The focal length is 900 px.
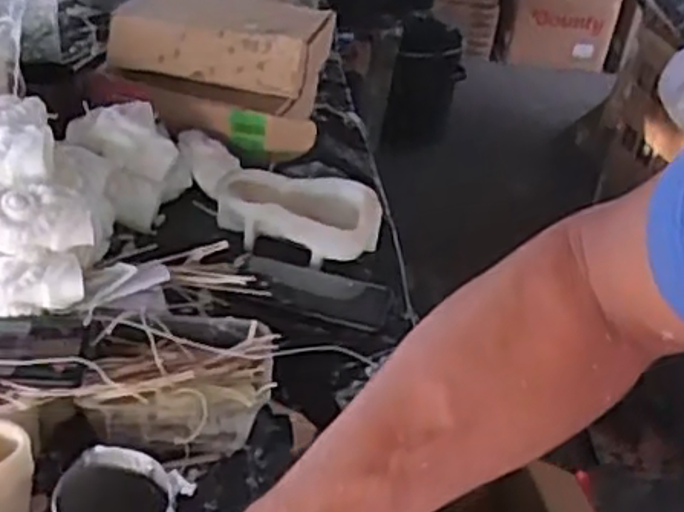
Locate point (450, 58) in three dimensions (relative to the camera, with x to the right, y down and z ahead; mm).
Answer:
(320, -583, 2667)

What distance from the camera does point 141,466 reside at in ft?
2.142

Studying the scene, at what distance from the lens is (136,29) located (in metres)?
1.114

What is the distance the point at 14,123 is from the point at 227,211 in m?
0.243

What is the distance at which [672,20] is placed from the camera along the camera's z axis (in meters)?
2.169

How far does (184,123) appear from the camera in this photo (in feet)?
3.527

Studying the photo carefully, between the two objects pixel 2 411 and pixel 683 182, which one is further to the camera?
pixel 2 411

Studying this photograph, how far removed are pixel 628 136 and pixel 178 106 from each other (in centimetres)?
146.7

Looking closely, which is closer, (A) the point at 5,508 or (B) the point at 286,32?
(A) the point at 5,508

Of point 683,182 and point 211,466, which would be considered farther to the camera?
point 211,466

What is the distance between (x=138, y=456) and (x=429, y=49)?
6.893 ft

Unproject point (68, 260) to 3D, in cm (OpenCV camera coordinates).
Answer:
(-24.1, 0.4, 78.5)

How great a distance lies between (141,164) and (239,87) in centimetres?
21.4

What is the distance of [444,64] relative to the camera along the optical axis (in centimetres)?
266.2

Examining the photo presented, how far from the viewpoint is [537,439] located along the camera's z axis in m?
0.457

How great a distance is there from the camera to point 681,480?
5.761ft

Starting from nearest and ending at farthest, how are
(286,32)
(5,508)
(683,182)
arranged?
1. (683,182)
2. (5,508)
3. (286,32)

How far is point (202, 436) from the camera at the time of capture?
0.781m

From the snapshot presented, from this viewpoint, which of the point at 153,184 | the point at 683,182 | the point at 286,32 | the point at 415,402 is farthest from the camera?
the point at 286,32

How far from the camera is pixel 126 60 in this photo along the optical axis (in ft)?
3.638

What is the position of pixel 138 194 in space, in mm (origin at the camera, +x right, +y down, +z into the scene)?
(-221, -66, 969)

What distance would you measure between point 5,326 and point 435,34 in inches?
80.27

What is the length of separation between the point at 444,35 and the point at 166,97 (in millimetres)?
1691
